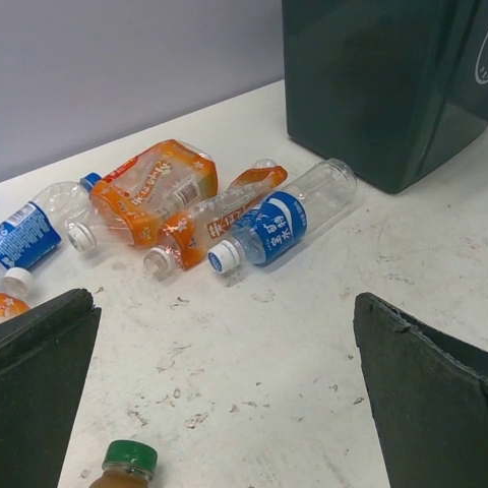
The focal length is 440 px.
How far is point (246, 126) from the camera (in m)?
0.723
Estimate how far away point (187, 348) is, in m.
0.442
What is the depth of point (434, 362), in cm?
8.8
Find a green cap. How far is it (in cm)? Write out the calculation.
Location: (130, 452)
Edges: (108, 449), (156, 461)
Apparent size = √((156 - 108)² + (461 - 449)²) = 49 px
Physical size ≈ 3.8 cm
Distance from the camera = focal length · physical size / apparent size = 440 · 3.8 / 49 = 34.1 cm
